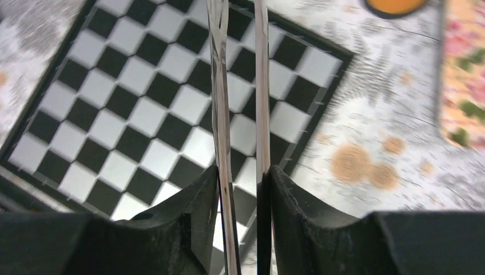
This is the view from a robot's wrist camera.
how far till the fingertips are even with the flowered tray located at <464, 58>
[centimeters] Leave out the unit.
17.4
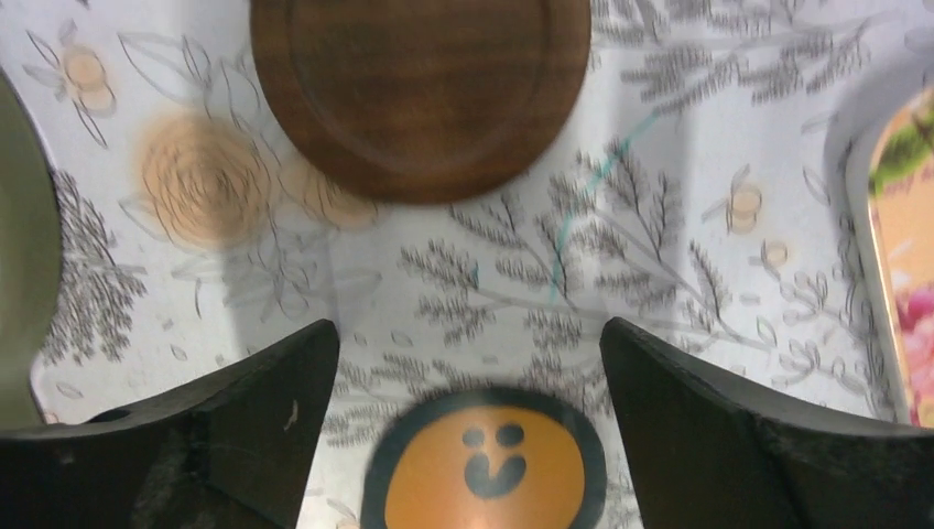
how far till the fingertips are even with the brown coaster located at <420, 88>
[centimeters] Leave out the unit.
3.9
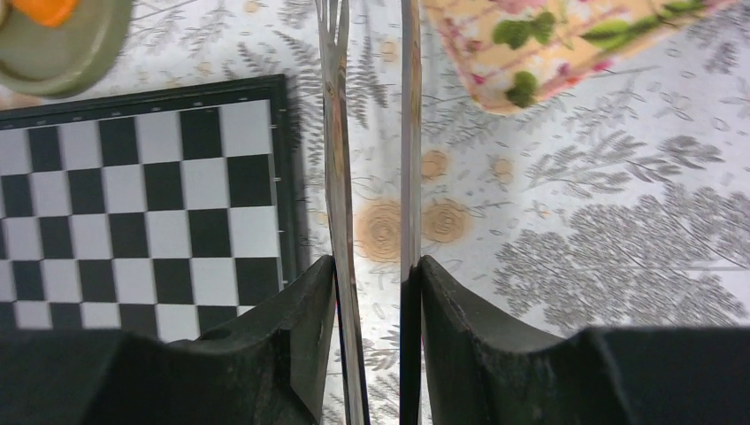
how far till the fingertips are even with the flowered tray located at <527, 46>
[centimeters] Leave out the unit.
14.8
